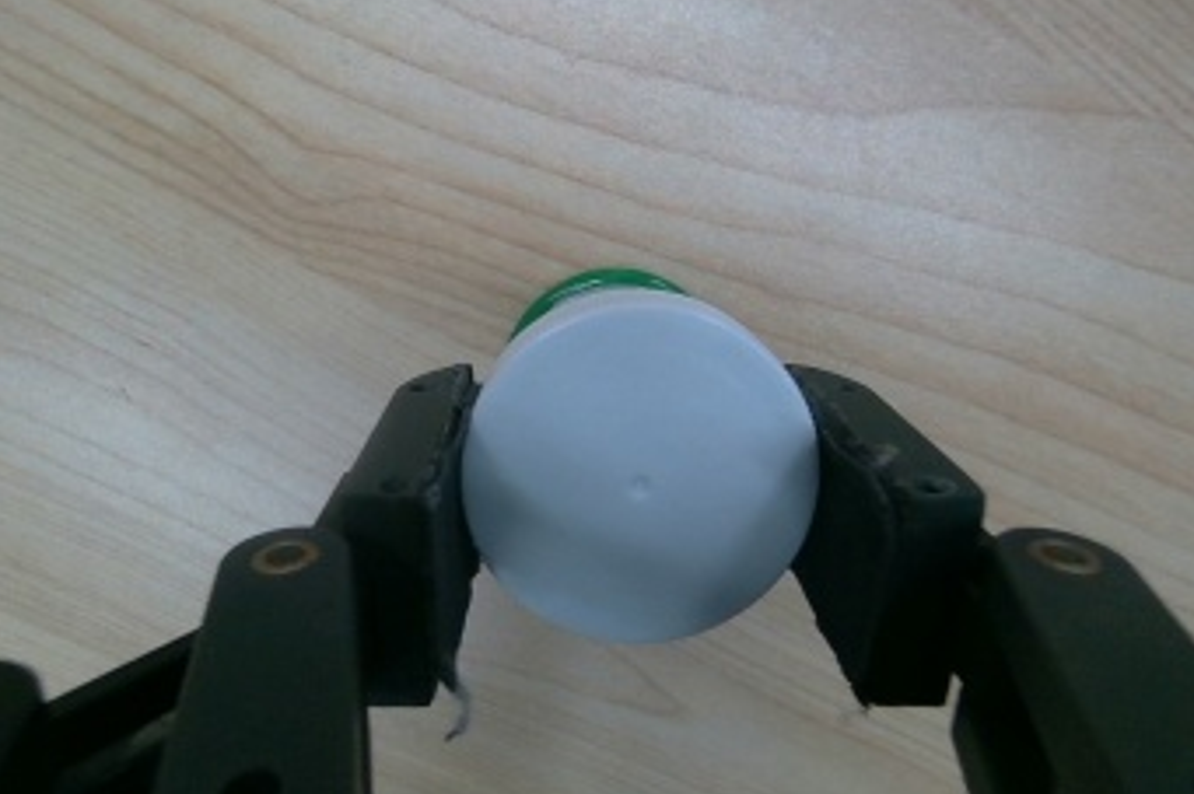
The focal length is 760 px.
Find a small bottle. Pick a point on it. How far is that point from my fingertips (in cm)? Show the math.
Where the fingertips would meet: at (626, 428), depth ≈ 11.2 cm
Small bottle: at (642, 445), depth ≈ 8.3 cm
Ahead = object depth − fingertip depth = 8.3 − 11.2 = -2.9 cm
Right of the fingertips ≈ -0.1 cm
Down from the fingertips ≈ 0.0 cm
Distance = √(ahead² + right² + down²) = √((-2.9)² + (-0.1)² + 0.0²) = 2.9 cm
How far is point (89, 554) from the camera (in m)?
0.147
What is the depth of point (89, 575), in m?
0.148
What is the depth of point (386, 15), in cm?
12.4
